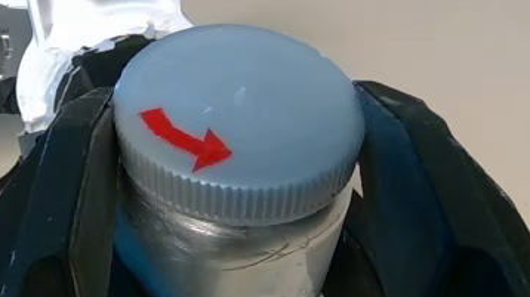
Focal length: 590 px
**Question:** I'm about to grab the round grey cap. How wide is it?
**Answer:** 4.8 centimeters.

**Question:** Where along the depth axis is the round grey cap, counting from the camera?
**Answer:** 11.2 centimeters.

